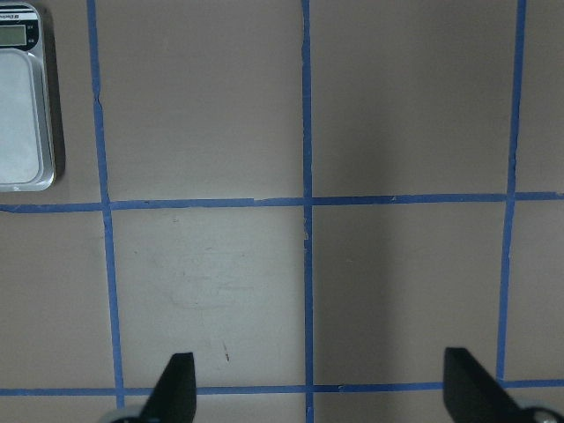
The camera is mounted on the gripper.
How far from the camera would you say pixel x=407, y=164 is, in millimeters? Reply in plain English. -> Estimated at 481 millimetres.
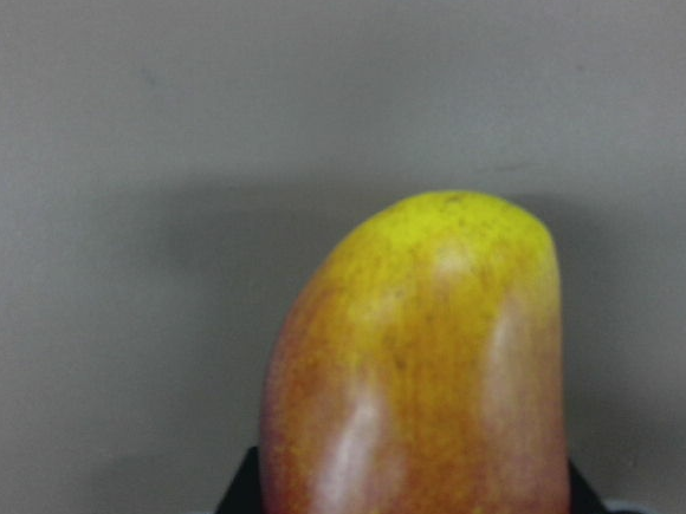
How far from the camera would you say pixel x=311, y=115 is, in millimeters? Reply in plain English. -> Estimated at 139 millimetres.
